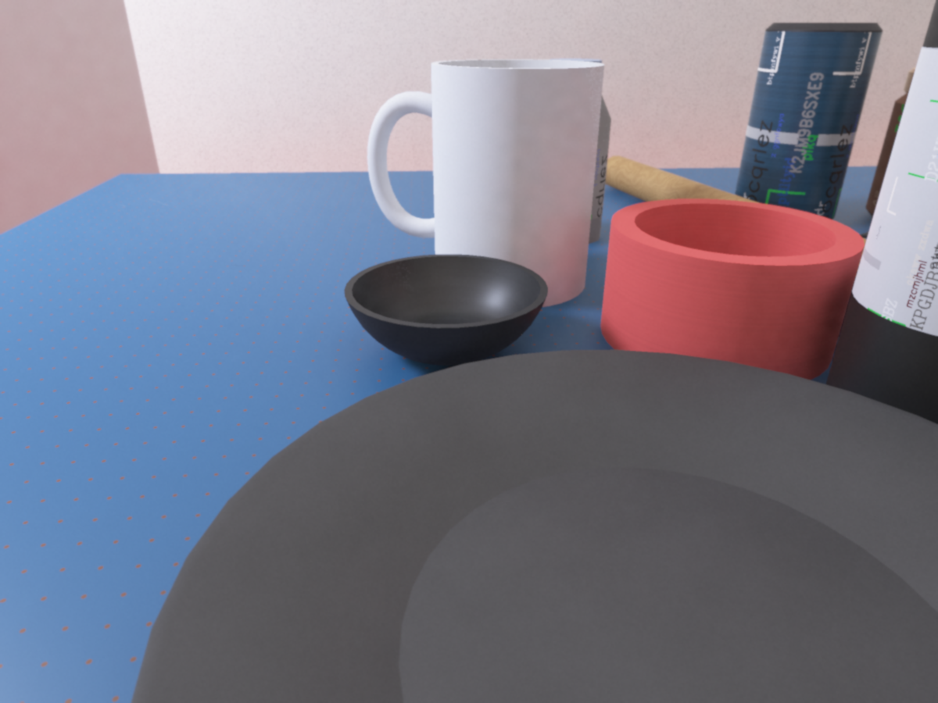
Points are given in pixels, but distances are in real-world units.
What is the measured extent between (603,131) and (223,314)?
231 mm

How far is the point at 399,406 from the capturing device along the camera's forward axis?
0.194 meters

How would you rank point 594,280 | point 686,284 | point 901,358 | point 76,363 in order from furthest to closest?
point 594,280, point 76,363, point 686,284, point 901,358

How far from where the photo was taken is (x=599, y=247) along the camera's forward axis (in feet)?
1.294

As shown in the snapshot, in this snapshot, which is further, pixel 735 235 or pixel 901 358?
pixel 735 235

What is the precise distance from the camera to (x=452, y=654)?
134 mm

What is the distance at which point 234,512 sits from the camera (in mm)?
149

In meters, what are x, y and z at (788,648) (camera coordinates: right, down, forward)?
(0.067, 0.062, 0.136)

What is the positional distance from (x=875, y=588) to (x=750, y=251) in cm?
18.1

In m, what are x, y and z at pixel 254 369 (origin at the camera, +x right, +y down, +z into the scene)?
(-0.084, 0.007, 0.254)

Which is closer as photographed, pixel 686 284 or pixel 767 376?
pixel 767 376

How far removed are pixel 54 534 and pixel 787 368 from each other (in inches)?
9.44

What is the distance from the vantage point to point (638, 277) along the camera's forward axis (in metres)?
0.247

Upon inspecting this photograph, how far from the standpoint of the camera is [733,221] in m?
0.296

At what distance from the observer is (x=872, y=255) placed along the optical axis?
0.205 metres

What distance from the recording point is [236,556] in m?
0.140

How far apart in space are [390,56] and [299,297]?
439 mm
